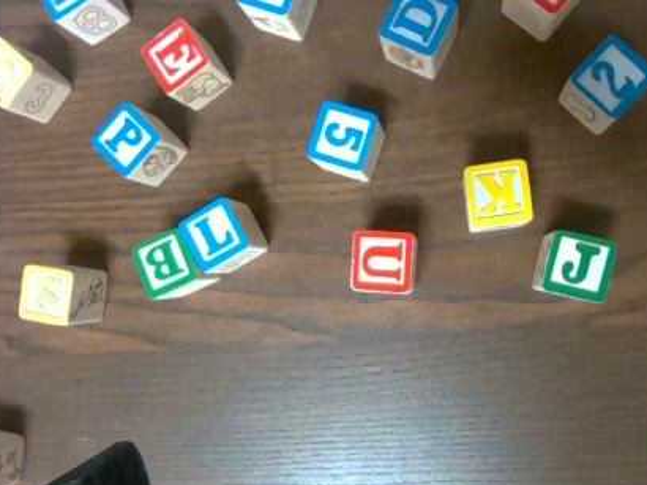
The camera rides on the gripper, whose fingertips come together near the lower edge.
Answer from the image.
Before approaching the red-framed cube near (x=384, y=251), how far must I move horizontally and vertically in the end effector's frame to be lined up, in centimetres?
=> left: 0.3 centimetres, down: 2.1 centimetres
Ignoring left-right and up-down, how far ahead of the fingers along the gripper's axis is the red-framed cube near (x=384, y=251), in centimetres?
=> 16.6 centimetres
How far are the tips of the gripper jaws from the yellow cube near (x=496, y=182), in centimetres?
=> 18.1 centimetres
